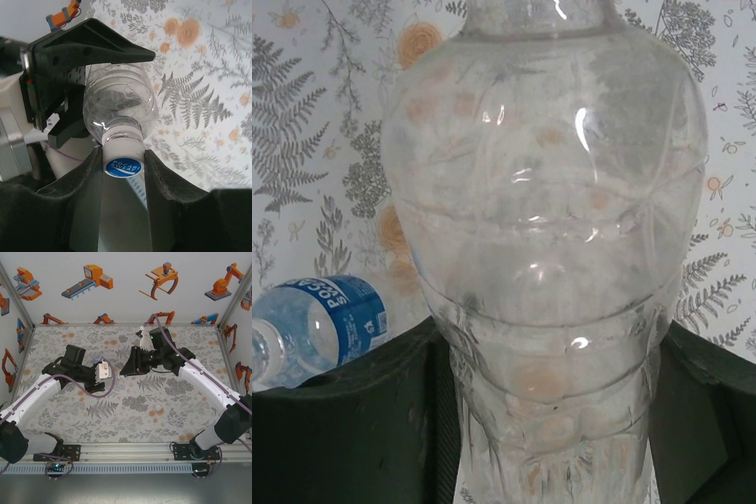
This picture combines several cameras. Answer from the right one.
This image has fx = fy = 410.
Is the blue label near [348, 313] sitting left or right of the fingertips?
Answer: Left
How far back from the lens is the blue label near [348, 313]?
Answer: 22.8 cm
